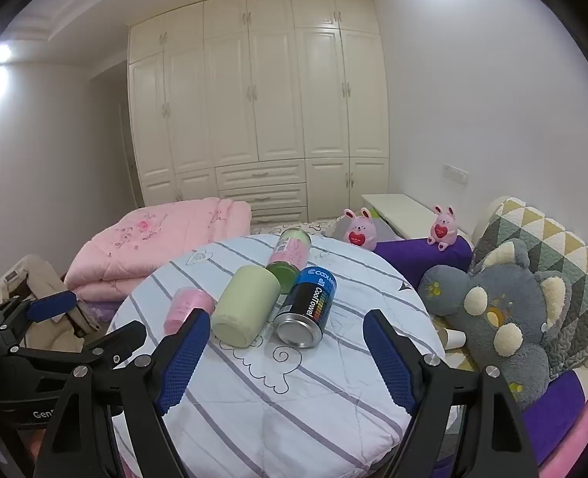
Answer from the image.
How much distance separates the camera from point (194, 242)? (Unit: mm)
1042 millimeters
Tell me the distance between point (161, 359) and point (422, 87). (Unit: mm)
1884 millimeters
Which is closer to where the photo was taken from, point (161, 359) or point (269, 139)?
Point (161, 359)
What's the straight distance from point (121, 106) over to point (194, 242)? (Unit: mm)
3365 millimeters
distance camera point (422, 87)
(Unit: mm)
1250 millimeters
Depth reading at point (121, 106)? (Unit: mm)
2533 millimeters
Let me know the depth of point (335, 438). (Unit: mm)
175 millimeters
